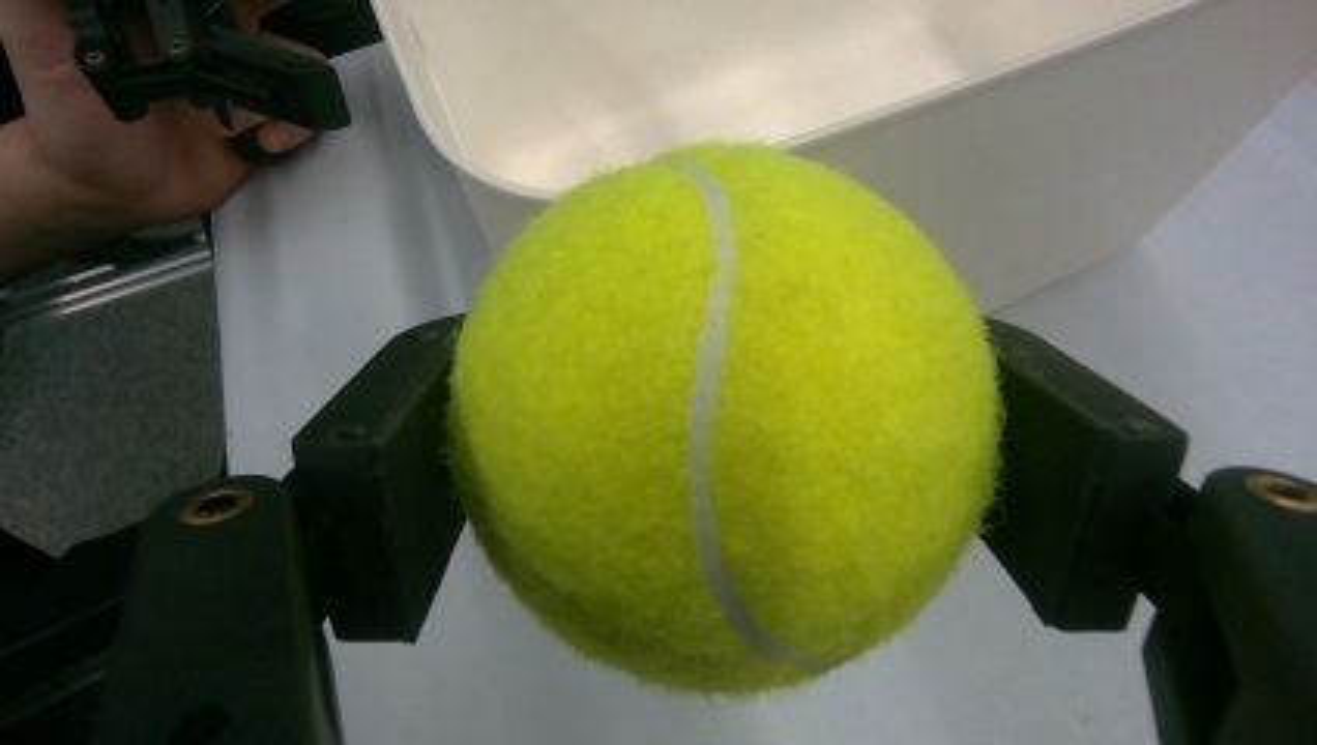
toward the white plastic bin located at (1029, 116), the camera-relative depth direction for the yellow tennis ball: farther
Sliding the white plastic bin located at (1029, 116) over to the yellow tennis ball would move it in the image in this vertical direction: down.
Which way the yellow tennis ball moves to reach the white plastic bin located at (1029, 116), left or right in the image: right.
